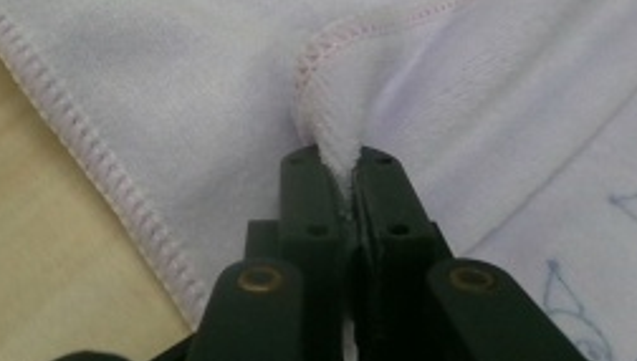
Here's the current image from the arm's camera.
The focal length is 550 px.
**Please estimate how far point (297, 112) lies from the hem at (309, 66). (Unit: cm)**
roughly 1.0 cm

**Which is at less depth: point (388, 218) or the hem at (309, 66)?**
point (388, 218)

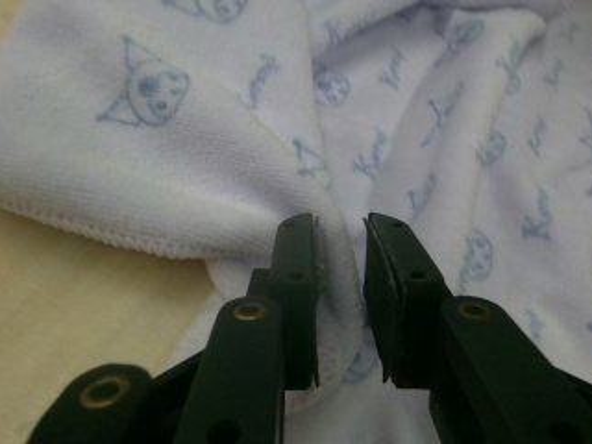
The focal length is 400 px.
**Please estimate how far point (246, 263) lies from the cloth at (187, 139). (Unit: cm)**
roughly 3.6 cm

**Which is at less depth: point (472, 230) or the cloth at (187, 139)?**
the cloth at (187, 139)

